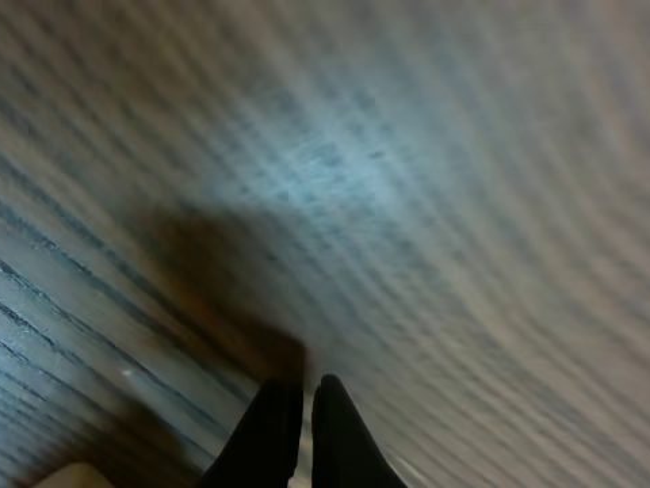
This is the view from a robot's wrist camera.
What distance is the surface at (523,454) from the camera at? around 5.2 in
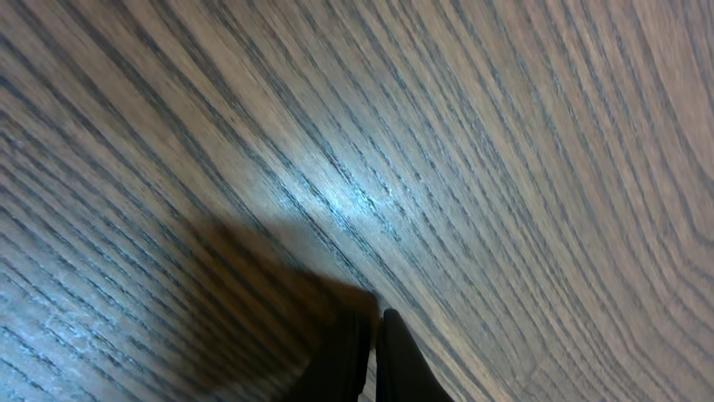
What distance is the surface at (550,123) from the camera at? around 4.3 in
